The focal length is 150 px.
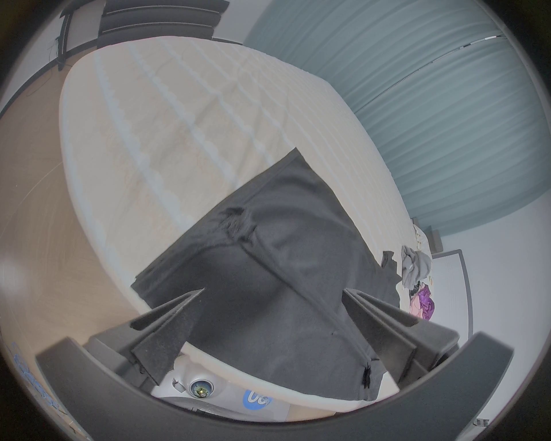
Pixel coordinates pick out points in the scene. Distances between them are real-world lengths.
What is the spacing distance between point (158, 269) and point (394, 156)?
177.8 cm

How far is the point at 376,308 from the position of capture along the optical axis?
6.1 cm

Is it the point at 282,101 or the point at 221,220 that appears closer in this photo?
the point at 221,220

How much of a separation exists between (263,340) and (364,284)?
25.0cm

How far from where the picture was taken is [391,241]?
18.99 inches

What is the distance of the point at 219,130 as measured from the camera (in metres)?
0.181

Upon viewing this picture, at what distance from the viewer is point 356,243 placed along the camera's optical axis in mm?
287

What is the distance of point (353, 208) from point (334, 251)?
161mm

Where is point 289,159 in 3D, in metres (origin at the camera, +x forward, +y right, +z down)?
(0.237, 0.024, -0.102)

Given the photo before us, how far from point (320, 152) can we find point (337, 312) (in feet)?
1.079

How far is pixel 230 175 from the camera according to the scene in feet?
0.569

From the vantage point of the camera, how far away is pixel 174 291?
10.4cm

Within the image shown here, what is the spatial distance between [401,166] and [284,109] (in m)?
1.539

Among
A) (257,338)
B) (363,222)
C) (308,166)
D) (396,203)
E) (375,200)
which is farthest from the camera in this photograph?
(396,203)

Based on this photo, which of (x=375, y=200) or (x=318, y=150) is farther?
(x=375, y=200)

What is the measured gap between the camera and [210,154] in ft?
0.540

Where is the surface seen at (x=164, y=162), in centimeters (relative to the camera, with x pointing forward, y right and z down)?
(13.0, -11.8, -6.2)

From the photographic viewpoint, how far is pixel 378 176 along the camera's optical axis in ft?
2.053

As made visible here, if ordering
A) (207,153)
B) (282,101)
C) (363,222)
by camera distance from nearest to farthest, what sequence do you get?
1. (207,153)
2. (282,101)
3. (363,222)

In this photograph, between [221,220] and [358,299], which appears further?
[221,220]

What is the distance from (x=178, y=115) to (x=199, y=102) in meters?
0.048

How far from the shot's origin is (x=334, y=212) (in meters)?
0.267

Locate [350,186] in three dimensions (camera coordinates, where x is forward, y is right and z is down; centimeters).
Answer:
(36.7, 20.2, -9.2)
